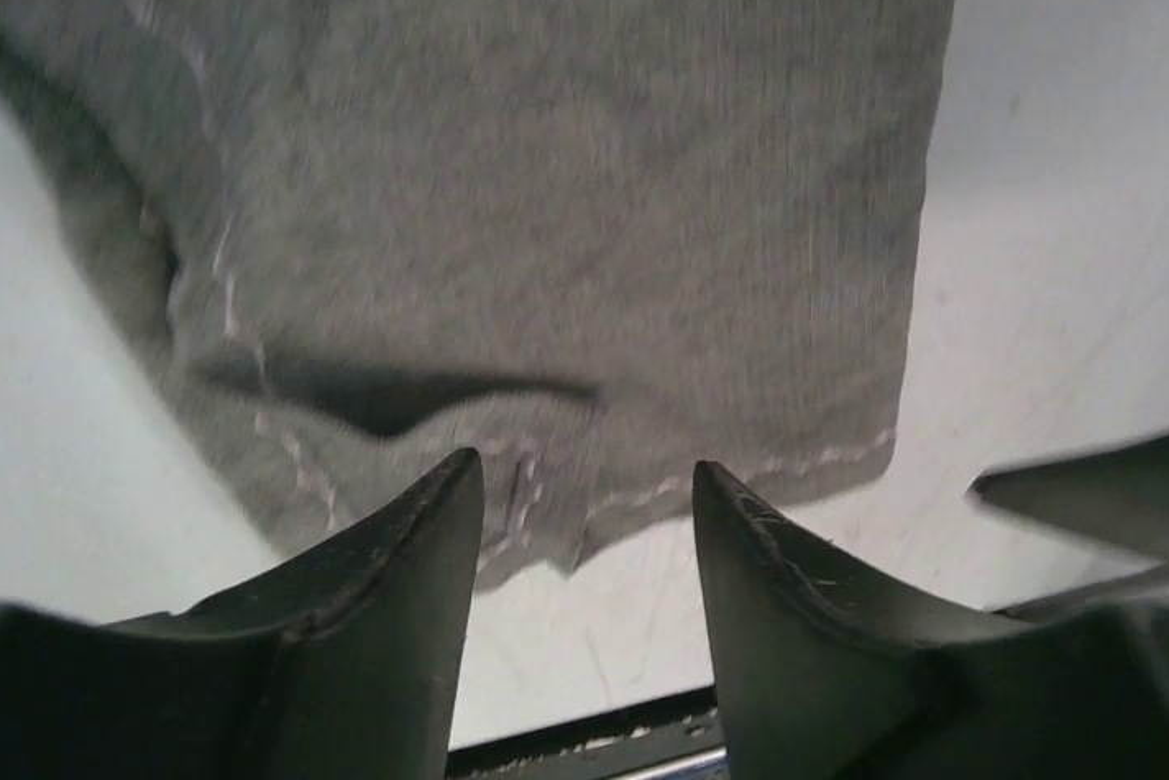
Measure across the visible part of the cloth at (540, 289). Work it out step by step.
Real span ≈ 25.6 cm
Edge pixels: (97, 289), (912, 289)
Span in the image = 912 - 97 = 815 px
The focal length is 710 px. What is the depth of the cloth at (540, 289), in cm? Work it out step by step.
Depth = focal length · real span / span in the image = 710 · 25.6 / 815 = 22.3 cm
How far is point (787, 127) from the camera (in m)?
0.22
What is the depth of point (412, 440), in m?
0.24
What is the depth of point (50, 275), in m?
0.18
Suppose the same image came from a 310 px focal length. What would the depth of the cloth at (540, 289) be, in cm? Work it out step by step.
Depth = focal length · real span / span in the image = 310 · 25.6 / 815 = 9.7 cm
